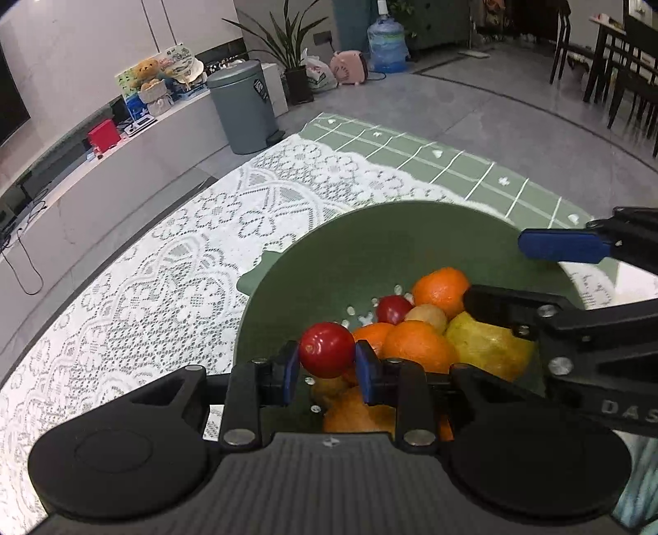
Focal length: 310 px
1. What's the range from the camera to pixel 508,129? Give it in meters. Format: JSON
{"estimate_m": 1.190}
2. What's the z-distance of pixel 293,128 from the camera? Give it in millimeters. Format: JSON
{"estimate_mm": 1412}
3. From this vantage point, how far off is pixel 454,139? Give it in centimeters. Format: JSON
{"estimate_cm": 116.7}
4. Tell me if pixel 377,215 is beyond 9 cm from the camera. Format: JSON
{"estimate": true}
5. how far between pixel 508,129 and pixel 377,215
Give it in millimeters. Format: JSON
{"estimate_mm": 1456}
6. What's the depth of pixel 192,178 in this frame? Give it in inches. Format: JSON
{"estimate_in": 50.3}
